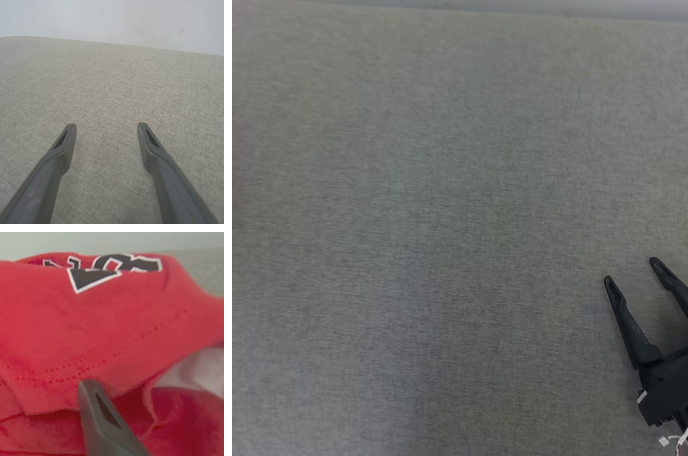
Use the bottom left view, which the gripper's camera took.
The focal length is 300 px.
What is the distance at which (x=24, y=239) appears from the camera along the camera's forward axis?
0.535m

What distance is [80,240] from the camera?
535 millimetres

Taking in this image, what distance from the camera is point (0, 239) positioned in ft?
1.750

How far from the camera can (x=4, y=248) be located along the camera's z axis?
543mm

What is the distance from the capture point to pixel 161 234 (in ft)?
1.732

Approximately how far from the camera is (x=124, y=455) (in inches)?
3.15
